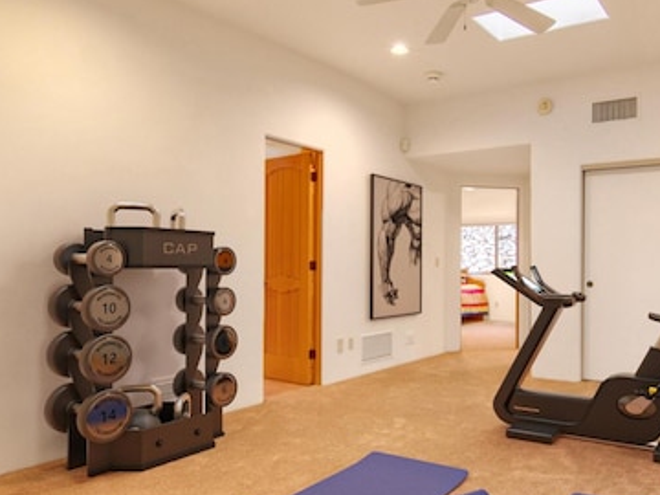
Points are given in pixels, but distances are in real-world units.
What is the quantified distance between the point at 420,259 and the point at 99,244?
4.13 metres

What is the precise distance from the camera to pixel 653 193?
16.5 ft

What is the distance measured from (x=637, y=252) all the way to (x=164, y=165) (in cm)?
427

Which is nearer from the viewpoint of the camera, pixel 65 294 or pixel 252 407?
pixel 65 294

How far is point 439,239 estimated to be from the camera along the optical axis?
702 cm

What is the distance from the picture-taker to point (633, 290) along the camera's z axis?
201 inches

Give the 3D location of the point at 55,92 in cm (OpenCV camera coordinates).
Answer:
(-160, -92, 362)

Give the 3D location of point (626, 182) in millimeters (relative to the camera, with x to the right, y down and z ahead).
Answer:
(2917, -642, 5191)

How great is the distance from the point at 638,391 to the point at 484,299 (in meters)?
8.36

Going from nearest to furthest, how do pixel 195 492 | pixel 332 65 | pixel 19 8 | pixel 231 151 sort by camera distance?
pixel 195 492, pixel 19 8, pixel 231 151, pixel 332 65

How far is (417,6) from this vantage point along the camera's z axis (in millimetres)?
4051

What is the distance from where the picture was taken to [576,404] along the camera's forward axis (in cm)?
345

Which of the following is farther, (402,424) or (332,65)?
(332,65)

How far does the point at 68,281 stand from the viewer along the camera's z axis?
11.9 ft

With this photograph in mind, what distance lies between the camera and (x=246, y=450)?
11.7ft

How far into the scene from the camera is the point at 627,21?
4.09m

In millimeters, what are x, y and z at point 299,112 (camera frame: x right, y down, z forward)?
(-243, -1214, 5194)

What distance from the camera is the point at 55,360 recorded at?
11.0 feet

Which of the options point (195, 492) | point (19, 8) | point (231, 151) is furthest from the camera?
point (231, 151)

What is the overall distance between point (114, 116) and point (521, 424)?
11.0 feet

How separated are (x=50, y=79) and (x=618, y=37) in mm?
4152

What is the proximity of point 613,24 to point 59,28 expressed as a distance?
152 inches

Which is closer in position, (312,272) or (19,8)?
(19,8)
